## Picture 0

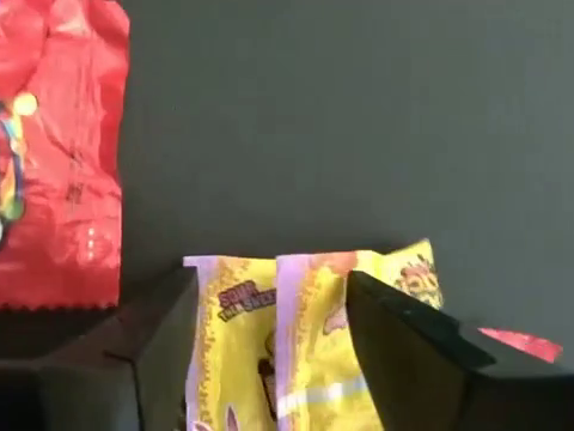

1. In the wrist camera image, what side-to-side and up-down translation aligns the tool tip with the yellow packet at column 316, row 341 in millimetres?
right by 11 mm; down by 17 mm
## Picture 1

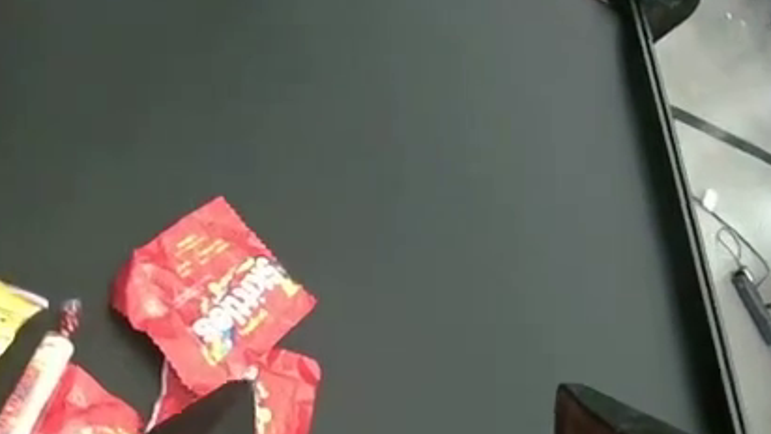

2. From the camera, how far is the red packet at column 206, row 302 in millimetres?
270 mm
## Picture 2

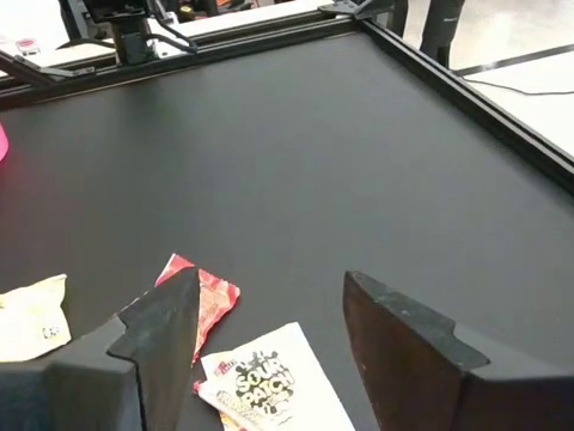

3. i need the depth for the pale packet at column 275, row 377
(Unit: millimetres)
259 mm
